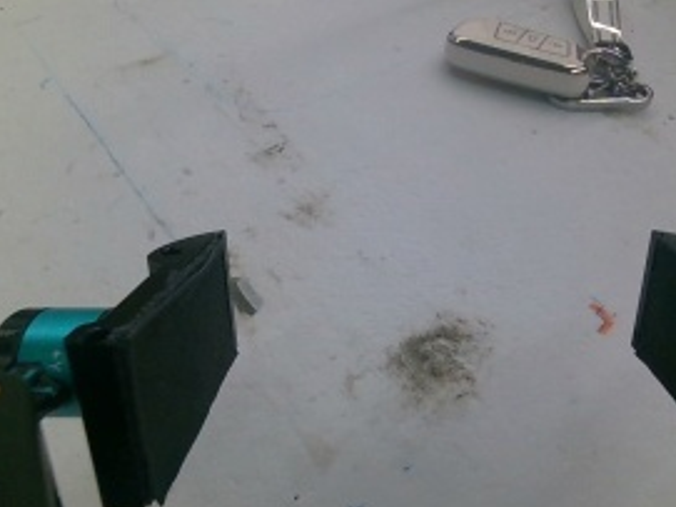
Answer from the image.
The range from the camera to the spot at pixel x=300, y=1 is 31 cm.
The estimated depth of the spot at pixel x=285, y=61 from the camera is 27 cm.
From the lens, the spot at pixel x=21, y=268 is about 19 cm away.
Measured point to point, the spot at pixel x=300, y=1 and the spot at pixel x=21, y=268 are 21 cm apart.
